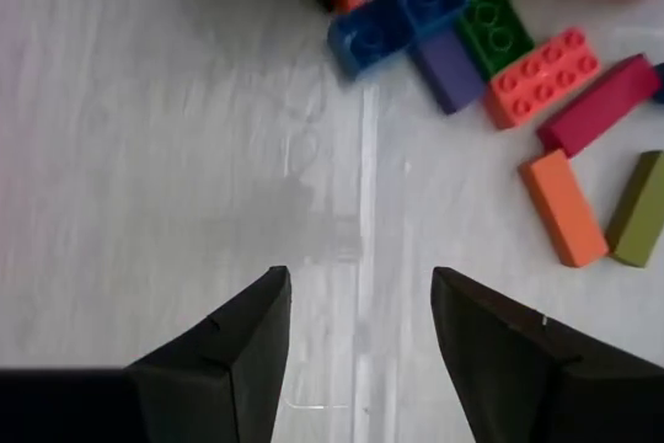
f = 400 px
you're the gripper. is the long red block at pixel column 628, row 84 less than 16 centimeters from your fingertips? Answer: no
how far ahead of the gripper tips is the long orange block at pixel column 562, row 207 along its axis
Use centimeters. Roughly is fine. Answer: 14 centimeters
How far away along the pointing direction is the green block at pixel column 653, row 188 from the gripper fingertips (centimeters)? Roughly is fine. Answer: 15 centimeters
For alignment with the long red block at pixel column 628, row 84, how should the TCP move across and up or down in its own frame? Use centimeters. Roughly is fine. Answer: 18 centimeters right / 5 centimeters up
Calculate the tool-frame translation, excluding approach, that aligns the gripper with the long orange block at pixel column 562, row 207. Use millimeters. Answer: 140 millimeters right / 22 millimeters down
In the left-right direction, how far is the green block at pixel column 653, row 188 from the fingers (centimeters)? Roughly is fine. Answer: 20 centimeters right
